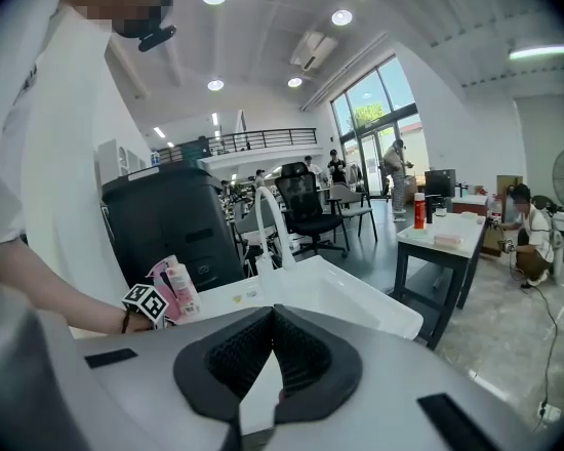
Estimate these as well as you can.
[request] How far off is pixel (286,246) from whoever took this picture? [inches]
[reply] around 12.1 in
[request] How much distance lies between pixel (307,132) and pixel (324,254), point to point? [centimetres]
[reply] around 617.3 cm
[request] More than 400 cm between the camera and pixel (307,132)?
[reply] yep
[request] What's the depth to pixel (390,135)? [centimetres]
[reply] around 386.7 cm
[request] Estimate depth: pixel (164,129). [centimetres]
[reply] around 431.5 cm
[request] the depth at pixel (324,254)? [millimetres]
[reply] around 1786 mm
